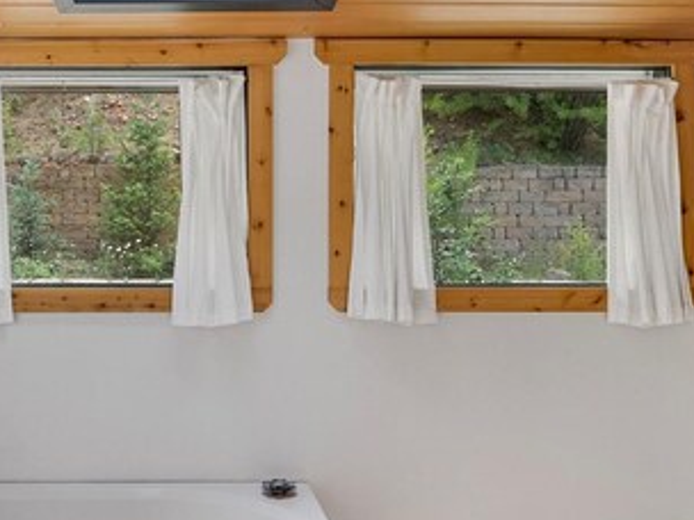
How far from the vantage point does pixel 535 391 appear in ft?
8.04

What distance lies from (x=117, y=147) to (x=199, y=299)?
651 millimetres

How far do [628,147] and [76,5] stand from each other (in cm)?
190

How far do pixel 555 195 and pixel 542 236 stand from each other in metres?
0.16

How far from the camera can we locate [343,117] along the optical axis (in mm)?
2307

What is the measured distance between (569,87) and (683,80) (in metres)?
0.37

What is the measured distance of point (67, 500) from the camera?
1.91 meters

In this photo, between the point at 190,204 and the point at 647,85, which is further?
the point at 647,85

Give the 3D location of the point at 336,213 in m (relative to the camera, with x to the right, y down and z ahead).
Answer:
(-0.06, -0.16, 2.29)

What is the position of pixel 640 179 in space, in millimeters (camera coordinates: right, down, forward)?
(954, -271, 2494)

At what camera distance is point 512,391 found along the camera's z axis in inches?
95.6

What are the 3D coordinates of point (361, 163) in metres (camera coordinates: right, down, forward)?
(0.03, -0.33, 2.29)

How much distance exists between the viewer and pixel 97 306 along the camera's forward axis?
2064 millimetres

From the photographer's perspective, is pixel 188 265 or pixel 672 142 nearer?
pixel 188 265

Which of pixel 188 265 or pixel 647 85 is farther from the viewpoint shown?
pixel 647 85

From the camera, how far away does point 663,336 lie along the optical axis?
8.41ft

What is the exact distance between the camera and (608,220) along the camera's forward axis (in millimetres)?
2507

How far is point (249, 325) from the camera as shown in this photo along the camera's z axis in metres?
2.21

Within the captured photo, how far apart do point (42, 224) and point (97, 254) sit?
0.22 meters

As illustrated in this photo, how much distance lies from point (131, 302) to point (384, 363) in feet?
3.01

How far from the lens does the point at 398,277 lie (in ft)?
7.32
